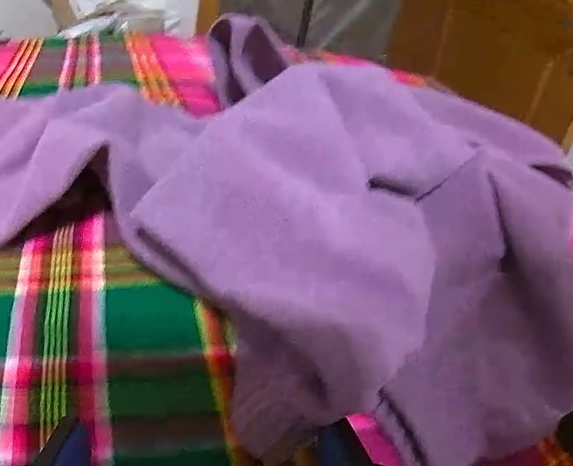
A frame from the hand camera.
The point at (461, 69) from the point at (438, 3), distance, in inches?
13 inches

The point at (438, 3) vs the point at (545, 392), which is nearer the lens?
The point at (545, 392)

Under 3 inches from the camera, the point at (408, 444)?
No

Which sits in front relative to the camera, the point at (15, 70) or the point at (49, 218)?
The point at (49, 218)

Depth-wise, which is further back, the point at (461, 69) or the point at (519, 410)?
The point at (461, 69)

